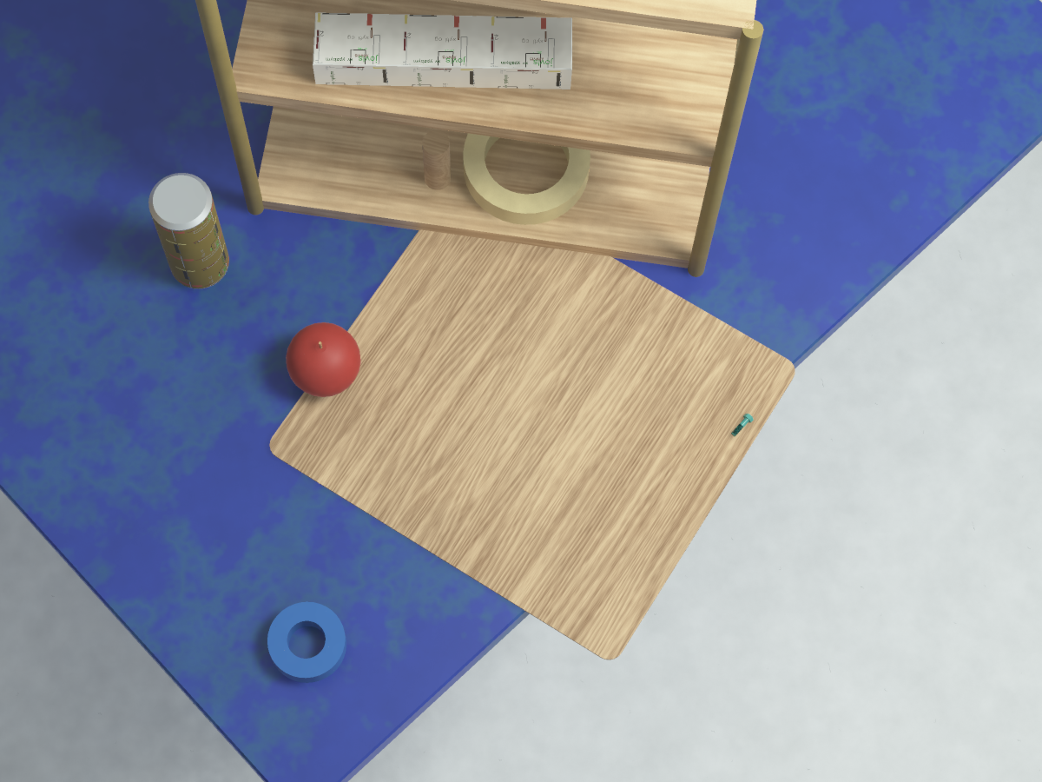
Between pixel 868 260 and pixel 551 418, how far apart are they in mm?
325

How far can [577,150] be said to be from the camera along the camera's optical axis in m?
1.881

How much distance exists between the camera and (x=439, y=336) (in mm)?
1859

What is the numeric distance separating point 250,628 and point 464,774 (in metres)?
0.717

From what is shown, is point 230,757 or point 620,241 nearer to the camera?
point 620,241

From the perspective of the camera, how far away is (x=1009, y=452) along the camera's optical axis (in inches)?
101.13

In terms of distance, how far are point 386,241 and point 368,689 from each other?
408 mm

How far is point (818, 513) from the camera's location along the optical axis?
253.8cm

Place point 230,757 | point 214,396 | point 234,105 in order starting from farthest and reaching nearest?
1. point 230,757
2. point 214,396
3. point 234,105

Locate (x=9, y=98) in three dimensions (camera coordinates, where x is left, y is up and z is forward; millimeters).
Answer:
(471, 269, 1935)

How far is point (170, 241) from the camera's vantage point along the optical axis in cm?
177.6

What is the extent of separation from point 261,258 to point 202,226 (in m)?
0.129

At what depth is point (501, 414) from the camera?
72.24 inches

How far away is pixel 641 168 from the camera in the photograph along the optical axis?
1.902 m

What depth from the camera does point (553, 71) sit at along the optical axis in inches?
65.72

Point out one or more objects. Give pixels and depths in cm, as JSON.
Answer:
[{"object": "box", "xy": [443, 50], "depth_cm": 166.9}]

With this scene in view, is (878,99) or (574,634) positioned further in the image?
(878,99)

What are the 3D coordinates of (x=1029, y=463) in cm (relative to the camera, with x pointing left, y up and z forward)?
(-62.1, -8.9, 256.4)
